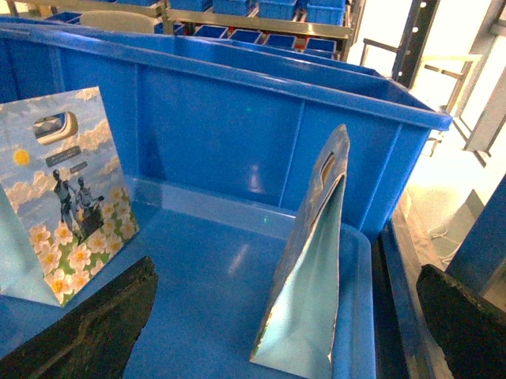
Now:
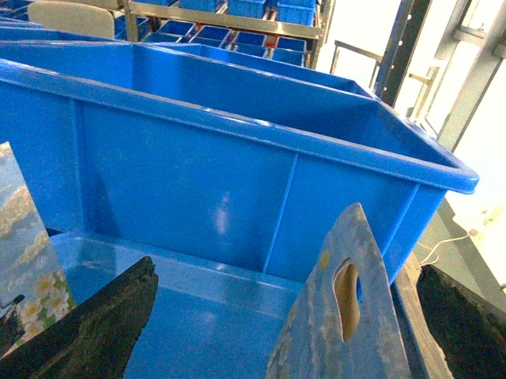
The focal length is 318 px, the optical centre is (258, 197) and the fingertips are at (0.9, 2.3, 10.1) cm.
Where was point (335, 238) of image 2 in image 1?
[325, 147]
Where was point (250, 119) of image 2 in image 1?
[267, 75]
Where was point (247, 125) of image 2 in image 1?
[265, 78]
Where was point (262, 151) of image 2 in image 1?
[276, 100]
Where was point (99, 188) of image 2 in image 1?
[152, 143]
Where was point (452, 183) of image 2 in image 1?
[430, 122]
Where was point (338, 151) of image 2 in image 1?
[337, 97]
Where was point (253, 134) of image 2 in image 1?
[270, 85]
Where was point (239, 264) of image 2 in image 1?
[259, 200]
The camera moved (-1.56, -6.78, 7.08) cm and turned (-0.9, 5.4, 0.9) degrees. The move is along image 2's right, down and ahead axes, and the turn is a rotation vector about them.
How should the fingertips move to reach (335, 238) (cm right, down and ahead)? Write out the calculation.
Match in image 1: (325, 147)
Lens distortion: small
Corrected for the turn = (325, 147) rotated by (0.9, -5.4, -0.9) degrees = (294, 142)
Parallax in y = 142 − 238 = -96 px
Pixels from centre = 142 − 197 = -55 px
Depth = (focal length × move down − pixels from centre × move ahead) ÷ parallax = (318 × (-6.78) − (-55) × 7.08) ÷ (-96) = (-2156.04 − (-389.4)) ÷ (-96) = -1766.64 ÷ (-96) = 18.4 cm
Right of the camera = (x − centre x) × depth ÷ focal length = (335 − 258) × 18.4 ÷ 318 = 4.5 cm
Down from the camera = (y − centre y) × depth ÷ focal length = (238 − 197) × 18.4 ÷ 318 = 2.4 cm
Offset = (right, down, depth) − fingertips = (4.5, 2.4, 18.4) − (0.9, 2.3, 10.1) = (3.6, 0.1, 8.3) cm
Would the fingertips close on that exact spot? no
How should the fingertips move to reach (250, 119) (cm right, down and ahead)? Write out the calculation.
Match in image 1: (267, 75)
Lens distortion: small
Corrected for the turn = (267, 75) rotated by (0.9, -5.4, -0.9) degrees = (235, 69)
Parallax in y = 69 − 119 = -50 px
Pixels from centre = 69 − 197 = -128 px
Depth = (focal length × move down − pixels from centre × move ahead) ÷ parallax = (318 × (-6.78) − (-128) × 7.08) ÷ (-50) = (-2156.04 − (-906.24)) ÷ (-50) = -1249.8 ÷ (-50) = 25.0 cm
Right of the camera = (x − centre x) × depth ÷ focal length = (250 − 258) × 25.0 ÷ 318 = -0.6 cm
Down from the camera = (y − centre y) × depth ÷ focal length = (119 − 197) × 25.0 ÷ 318 = -6.1 cm
Offset = (right, down, depth) − fingertips = (-0.6, -6.1, 25.0) − (0.9, 2.3, 10.1) = (-1.5, -8.4, 14.9) cm
Would the fingertips close on that exact spot? no
